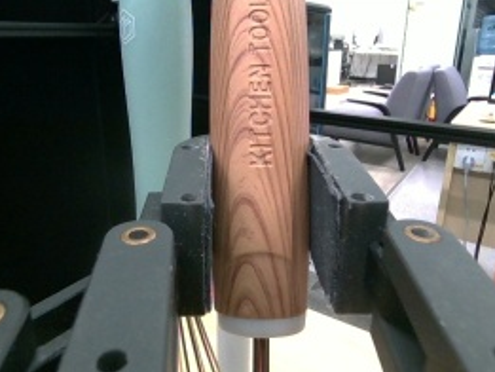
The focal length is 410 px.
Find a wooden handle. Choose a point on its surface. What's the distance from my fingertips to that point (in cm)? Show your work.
Where the fingertips would meet: pixel (266, 183), depth ≈ 11.2 cm
Wooden handle: pixel (258, 67), depth ≈ 9.4 cm
Forward = object depth - fingertip depth = 9.4 - 11.2 = -1.8 cm
Right of the fingertips ≈ -0.3 cm
Down from the fingertips ≈ -2.7 cm
Total distance = √(forward² + right² + down²) = √((-1.8)² + (-0.3)² + (-2.7)²) = 3.3 cm
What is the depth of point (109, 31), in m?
1.279
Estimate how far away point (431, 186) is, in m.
2.754
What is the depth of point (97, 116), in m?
1.316
